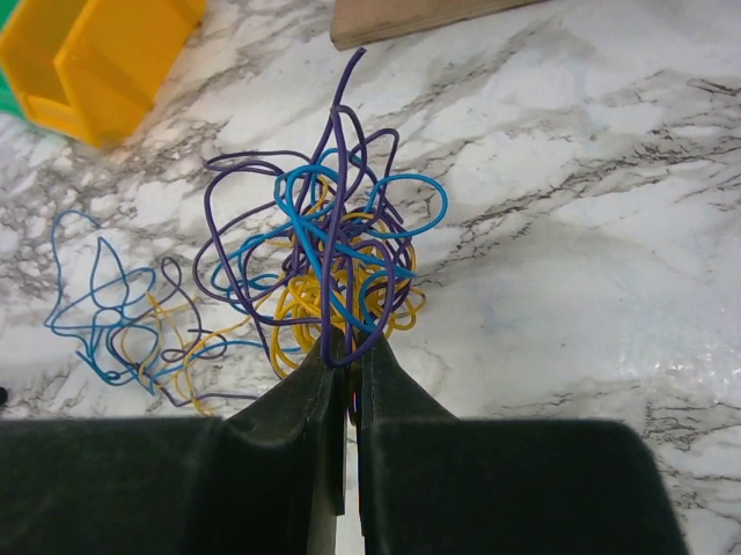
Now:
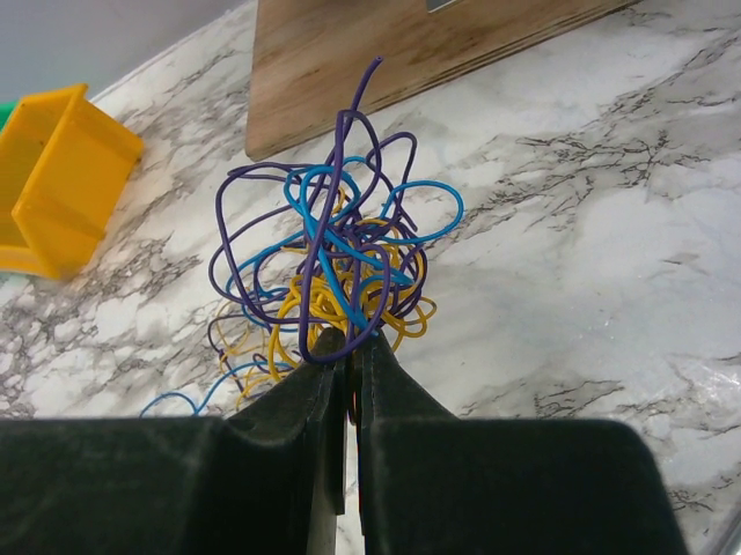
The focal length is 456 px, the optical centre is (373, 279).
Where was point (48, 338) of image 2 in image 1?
[83, 210]
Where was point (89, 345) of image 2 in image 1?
[126, 227]
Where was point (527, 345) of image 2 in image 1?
[650, 342]
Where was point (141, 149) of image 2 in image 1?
[203, 11]
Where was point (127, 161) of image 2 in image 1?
[187, 22]
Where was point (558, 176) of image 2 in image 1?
[739, 139]
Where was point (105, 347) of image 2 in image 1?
[144, 233]
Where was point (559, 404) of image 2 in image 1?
[678, 421]
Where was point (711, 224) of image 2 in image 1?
out of view
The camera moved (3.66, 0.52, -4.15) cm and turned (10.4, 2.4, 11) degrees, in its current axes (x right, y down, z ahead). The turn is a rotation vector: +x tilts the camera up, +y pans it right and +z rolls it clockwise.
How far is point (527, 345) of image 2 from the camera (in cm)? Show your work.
In image 1: (650, 342)
Lens distortion: small
Without the rotation = (650, 342) rotated by (-10.4, -2.4, -11) degrees = (647, 372)
Disparity in x = 647 − 527 = 120 px
Pixels from centre = 647 − 373 = 274 px
Depth = (focal length × move right − pixels from centre × move ahead) ÷ disparity = (456 × 3.66 − 274 × (-4.15)) ÷ 120 = (1668.96 − (-1137.1)) ÷ 120 = 2806.06 ÷ 120 = 23.4 cm
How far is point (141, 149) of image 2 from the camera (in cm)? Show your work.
In image 1: (203, 11)
Lens distortion: small
Without the rotation = (203, 11) rotated by (-10.4, -2.4, -11) degrees = (157, 144)
Disparity in x = 157 − 141 = 16 px
Pixels from centre = 157 − 373 = -216 px
Depth = (focal length × move right − pixels from centre × move ahead) ÷ disparity = (456 × 3.66 − (-216) × (-4.15)) ÷ 16 = (1668.96 − 896.4) ÷ 16 = 772.56 ÷ 16 = 48.3 cm
